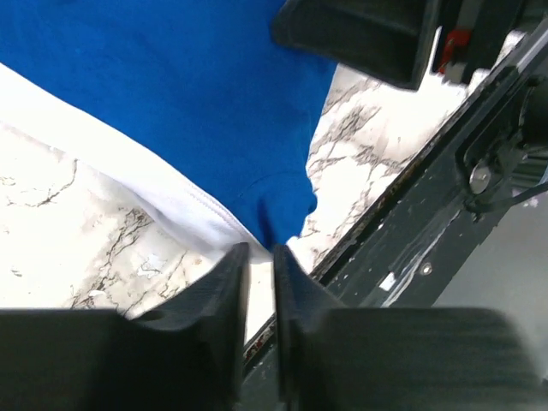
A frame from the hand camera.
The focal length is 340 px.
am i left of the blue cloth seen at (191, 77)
No
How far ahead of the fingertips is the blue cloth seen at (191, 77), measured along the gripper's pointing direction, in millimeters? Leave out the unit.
69
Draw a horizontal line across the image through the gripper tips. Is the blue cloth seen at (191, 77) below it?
No
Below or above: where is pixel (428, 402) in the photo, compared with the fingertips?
Below
